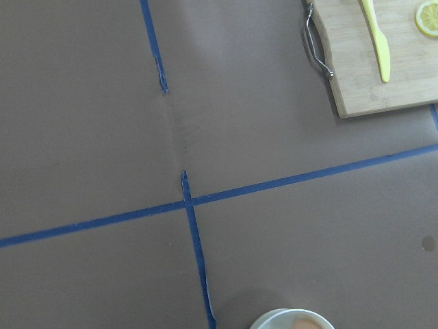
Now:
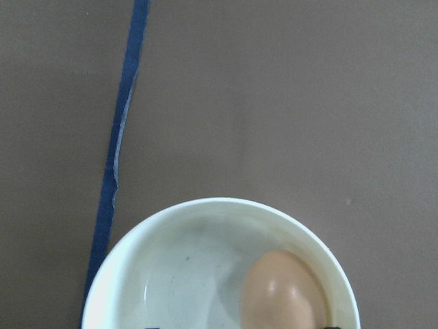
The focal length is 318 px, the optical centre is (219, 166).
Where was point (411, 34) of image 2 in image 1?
[313, 199]
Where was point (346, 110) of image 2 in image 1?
[300, 243]
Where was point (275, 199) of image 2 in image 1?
[286, 295]
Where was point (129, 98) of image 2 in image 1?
[206, 277]
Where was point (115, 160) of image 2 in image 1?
[211, 309]
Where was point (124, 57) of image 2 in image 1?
[196, 258]
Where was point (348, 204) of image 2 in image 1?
[315, 284]
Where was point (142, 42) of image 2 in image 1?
[201, 247]
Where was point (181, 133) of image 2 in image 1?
[235, 283]
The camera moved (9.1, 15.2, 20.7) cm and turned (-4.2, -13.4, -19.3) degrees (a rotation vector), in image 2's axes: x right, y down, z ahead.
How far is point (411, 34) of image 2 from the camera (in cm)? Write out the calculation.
Match in image 1: (313, 199)
Lens distortion: small
Corrected for the turn = (313, 199) rotated by (4.2, 13.4, 19.3) degrees = (384, 223)
Shift in y = 223 - 34 = 189 px
Pixels from centre = 223 - 166 = 57 px
Depth = (focal length * move down - pixels from centre * move ahead) / shift = (318 * 15.2 - 57 * 20.7) / 189 = (4833.6 - 1179.9) / 189 = 3653.7 / 189 = 19.3 cm
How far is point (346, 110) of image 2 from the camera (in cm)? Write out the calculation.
Match in image 1: (300, 243)
Lens distortion: small
Corrected for the turn = (300, 243) rotated by (4.2, 13.4, 19.3) degrees = (353, 261)
Shift in y = 261 - 110 = 151 px
Pixels from centre = 261 - 166 = 95 px
Depth = (focal length * move down - pixels from centre * move ahead) / shift = (318 * 15.2 - 95 * 20.7) / 151 = (4833.6 - 1966.5) / 151 = 2867.1 / 151 = 19.0 cm
